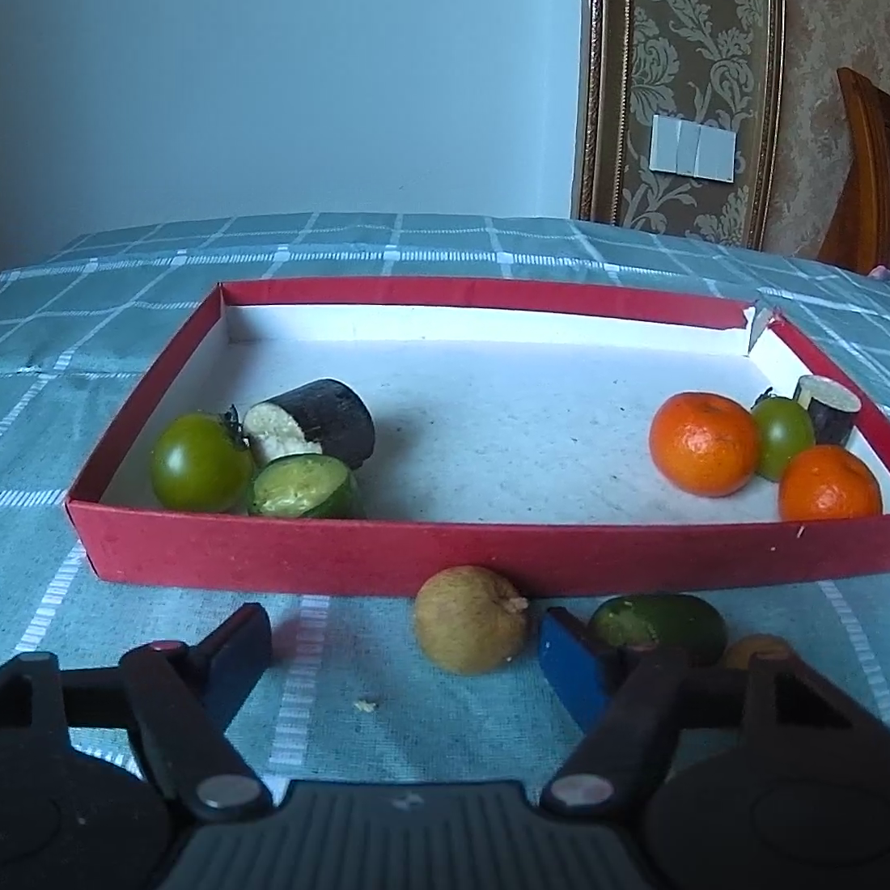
Q: The cucumber slice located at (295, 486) is where the green fruit located at (786, 431) has to end up. Which way does it move, left or right? Return JSON.
A: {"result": "left"}
Q: Compared with the small brown round fruit located at (471, 617), which side is the green tomato located at (201, 468) on in the image, left or right? Return JSON.
A: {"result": "left"}
Q: Is the 1 cm finger gap wide enough to fit the small brown round fruit located at (471, 617)? Return JSON.
A: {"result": false}
Q: Should the green fruit located at (786, 431) go down or up in the frame in order to reach the small brown round fruit located at (471, 617)? Return JSON.
A: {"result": "down"}
